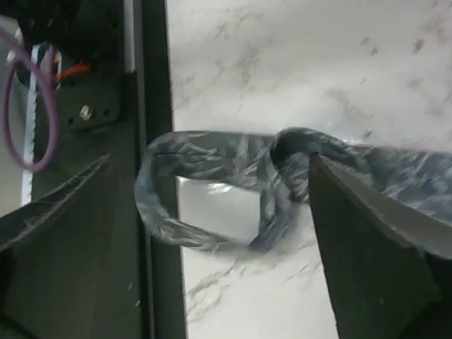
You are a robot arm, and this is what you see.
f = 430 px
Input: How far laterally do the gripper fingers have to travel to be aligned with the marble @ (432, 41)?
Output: 17 cm to the right.
